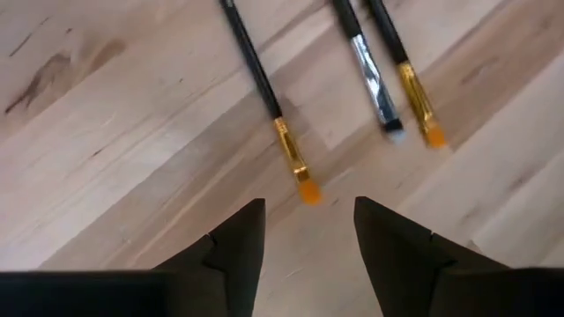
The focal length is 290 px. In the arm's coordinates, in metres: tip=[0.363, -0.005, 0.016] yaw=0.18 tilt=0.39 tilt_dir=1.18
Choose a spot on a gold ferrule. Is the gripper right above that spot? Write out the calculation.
Gold ferrule: at (298, 166)
Going straight down, the gripper lands at: (299, 197)
Error right in the image ~ -0.001 m
Error up in the image ~ 0.013 m
Image right, in the arm's axes = (cos(yaw), sin(yaw)) = (cos(0.18), sin(0.18)) = (0.984, 0.179)
Image up, in the arm's axes = (-sin(yaw), cos(yaw)) = (-0.179, 0.984)
Move = error right * image right + error up * image up = -0.001 * (0.984, 0.179) + 0.013 * (-0.179, 0.984) = (-0.003, 0.013) m
Target = tip + move = (0.363, -0.005) + (-0.003, 0.013) = (0.360, 0.008) m
Length of the move = sqrt((-0.003)**2 + 0.013**2) = 0.013 m
Lined up (within 0.02 m)? 0.013 < 0.02, so yes
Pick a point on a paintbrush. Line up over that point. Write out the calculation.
Paintbrush: at (310, 193)
Going straight down, the gripper lands at: (299, 197)
Error right in the image ~ 0.005 m
Error up in the image ~ 0.001 m
Image right, in the arm's axes = (cos(yaw), sin(yaw)) = (cos(0.18), sin(0.18)) = (0.984, 0.179)
Image up, in the arm's axes = (-sin(yaw), cos(yaw)) = (-0.179, 0.984)
Move = error right * image right + error up * image up = 0.005 * (0.984, 0.179) + 0.001 * (-0.179, 0.984) = (0.005, 0.002) m
Target = tip + move = (0.363, -0.005) + (0.005, 0.002) = (0.368, -0.003) m
Length of the move = sqrt(0.005**2 + 0.002**2) = 0.005 m
Lined up before the move (within 0.02 m)? 0.005 < 0.02, so yes
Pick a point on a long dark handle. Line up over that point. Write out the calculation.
Long dark handle: at (238, 26)
Going straight down, the gripper lands at: (299, 197)
Error right in the image ~ -0.028 m
Error up in the image ~ 0.073 m
Image right, in the arm's axes = (cos(yaw), sin(yaw)) = (cos(0.18), sin(0.18)) = (0.984, 0.179)
Image up, in the arm's axes = (-sin(yaw), cos(yaw)) = (-0.179, 0.984)
Move = error right * image right + error up * image up = -0.028 * (0.984, 0.179) + 0.073 * (-0.179, 0.984) = (-0.041, 0.067) m
Target = tip + move = (0.363, -0.005) + (-0.041, 0.067) = (0.322, 0.062) m
Length of the move = sqrt((-0.041)**2 + 0.067**2) = 0.079 m
Lined up before the move (within 0.02 m)? 0.079 >= 0.02, so no
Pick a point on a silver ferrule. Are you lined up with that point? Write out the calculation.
Silver ferrule: at (386, 111)
Going straight down, the gripper lands at: (299, 197)
Error right in the image ~ 0.042 m
Error up in the image ~ 0.040 m
Image right, in the arm's axes = (cos(yaw), sin(yaw)) = (cos(0.18), sin(0.18)) = (0.984, 0.179)
Image up, in the arm's axes = (-sin(yaw), cos(yaw)) = (-0.179, 0.984)
Move = error right * image right + error up * image up = 0.042 * (0.984, 0.179) + 0.040 * (-0.179, 0.984) = (0.034, 0.047) m
Target = tip + move = (0.363, -0.005) + (0.034, 0.047) = (0.397, 0.042) m
Length of the move = sqrt(0.034**2 + 0.047**2) = 0.058 m
Lined up (within 0.02 m)? 0.058 >= 0.02, so no
